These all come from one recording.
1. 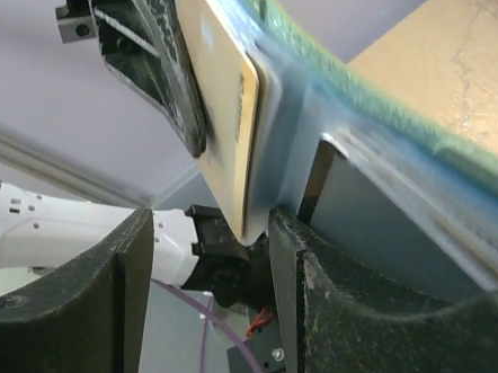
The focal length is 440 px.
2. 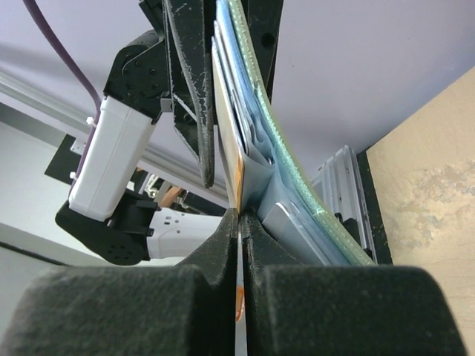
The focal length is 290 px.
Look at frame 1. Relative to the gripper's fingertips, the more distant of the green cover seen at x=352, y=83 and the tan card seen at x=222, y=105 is the green cover.
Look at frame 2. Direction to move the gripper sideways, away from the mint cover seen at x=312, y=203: left.
